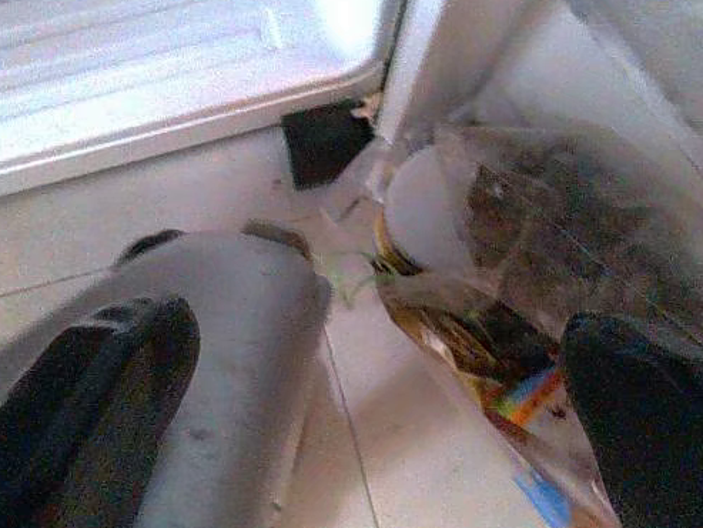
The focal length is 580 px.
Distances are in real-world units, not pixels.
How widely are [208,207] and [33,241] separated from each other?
6.34 inches

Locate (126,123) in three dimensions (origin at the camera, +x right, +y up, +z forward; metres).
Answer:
(-0.180, 0.112, 0.460)

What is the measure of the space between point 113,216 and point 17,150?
0.313 feet

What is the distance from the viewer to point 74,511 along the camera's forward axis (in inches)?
2.45

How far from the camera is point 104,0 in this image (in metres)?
0.43

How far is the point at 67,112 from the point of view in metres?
0.44

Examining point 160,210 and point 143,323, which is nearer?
point 143,323

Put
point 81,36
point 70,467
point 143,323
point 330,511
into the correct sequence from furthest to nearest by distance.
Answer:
point 330,511 > point 81,36 > point 143,323 > point 70,467

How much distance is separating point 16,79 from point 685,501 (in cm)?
49.2

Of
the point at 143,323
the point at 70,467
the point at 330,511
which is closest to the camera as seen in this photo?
the point at 70,467

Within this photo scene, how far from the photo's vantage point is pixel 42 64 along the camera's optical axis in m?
0.43

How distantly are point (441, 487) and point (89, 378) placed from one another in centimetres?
54.8

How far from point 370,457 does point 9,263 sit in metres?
0.38

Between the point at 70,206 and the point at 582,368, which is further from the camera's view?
the point at 70,206

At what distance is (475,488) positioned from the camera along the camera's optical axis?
0.57 m

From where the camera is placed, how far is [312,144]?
517mm

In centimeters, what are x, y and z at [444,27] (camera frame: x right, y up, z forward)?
(4.6, 11.6, 28.4)

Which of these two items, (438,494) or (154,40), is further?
(438,494)

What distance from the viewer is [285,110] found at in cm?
50.5

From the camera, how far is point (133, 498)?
3.18 inches

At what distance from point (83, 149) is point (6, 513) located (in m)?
0.50

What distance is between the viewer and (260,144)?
1.693ft

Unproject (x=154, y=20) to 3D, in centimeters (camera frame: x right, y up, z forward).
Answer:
(-14.9, 18.4, 43.6)
